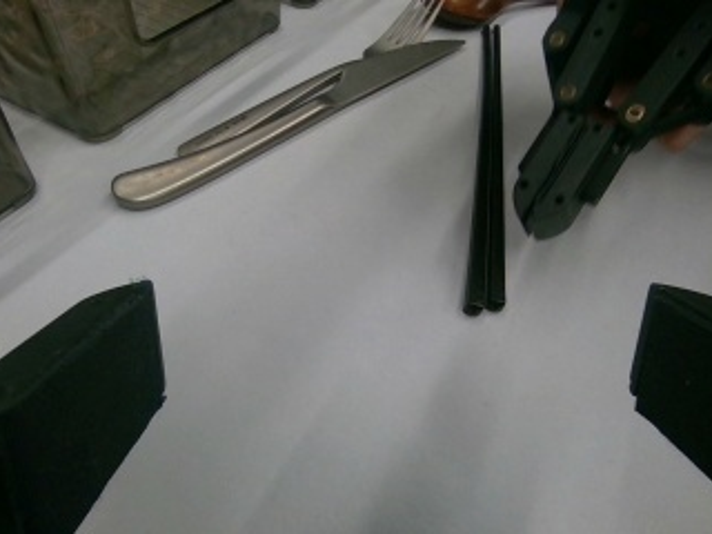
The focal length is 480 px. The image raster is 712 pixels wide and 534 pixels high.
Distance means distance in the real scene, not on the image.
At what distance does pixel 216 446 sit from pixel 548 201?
0.131 metres

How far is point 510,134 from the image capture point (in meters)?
0.253

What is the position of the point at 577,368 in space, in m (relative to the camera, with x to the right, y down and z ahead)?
(0.078, 0.036, 0.170)

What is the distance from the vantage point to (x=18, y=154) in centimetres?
18.1

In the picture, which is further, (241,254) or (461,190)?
(461,190)

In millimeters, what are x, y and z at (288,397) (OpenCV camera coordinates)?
(-21, 41, 152)

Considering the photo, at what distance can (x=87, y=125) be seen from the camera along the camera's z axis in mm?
209

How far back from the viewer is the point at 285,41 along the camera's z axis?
0.290 meters

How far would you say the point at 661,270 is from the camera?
204mm

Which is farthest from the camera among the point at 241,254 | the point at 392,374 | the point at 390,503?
the point at 241,254

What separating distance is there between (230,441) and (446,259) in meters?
0.106

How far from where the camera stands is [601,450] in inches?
5.98

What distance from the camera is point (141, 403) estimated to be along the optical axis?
0.258 feet

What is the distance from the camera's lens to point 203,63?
0.819 feet

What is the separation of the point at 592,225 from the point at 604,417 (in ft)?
0.303

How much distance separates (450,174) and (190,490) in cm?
16.8

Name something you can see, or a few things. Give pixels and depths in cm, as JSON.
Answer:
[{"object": "steel knife", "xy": [283, 119], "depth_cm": 23.1}]

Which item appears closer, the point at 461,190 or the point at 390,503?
the point at 390,503
